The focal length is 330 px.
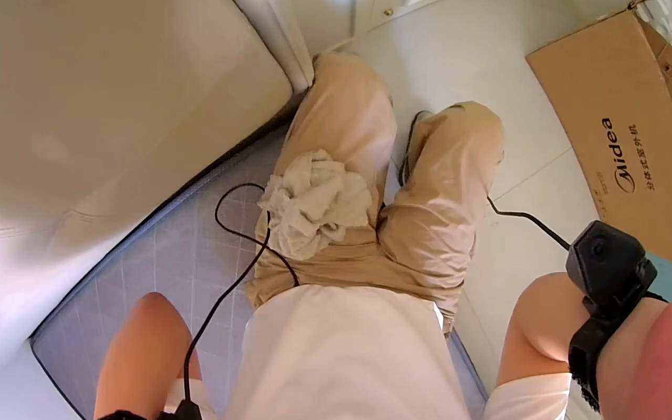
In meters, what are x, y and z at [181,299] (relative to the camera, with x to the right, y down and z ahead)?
(-0.380, 0.216, 0.710)

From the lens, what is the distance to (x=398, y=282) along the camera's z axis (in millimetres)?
554

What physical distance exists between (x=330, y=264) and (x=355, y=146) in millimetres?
202

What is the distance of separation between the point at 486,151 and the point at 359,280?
314mm

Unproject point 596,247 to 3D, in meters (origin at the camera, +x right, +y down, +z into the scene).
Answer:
(0.108, 0.014, 0.101)

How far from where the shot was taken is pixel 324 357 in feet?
1.286

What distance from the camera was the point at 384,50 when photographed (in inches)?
39.22

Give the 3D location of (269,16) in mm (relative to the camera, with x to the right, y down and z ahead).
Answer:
(-67, -194, 277)

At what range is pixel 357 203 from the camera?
521 mm

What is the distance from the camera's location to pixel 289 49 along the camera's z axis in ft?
1.211

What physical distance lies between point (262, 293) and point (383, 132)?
349mm

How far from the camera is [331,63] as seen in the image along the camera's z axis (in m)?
0.494

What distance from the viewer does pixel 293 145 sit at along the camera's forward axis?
535mm

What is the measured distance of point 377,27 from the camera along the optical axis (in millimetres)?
948

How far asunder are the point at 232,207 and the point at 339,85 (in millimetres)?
346

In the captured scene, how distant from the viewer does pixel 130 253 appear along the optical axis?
680mm
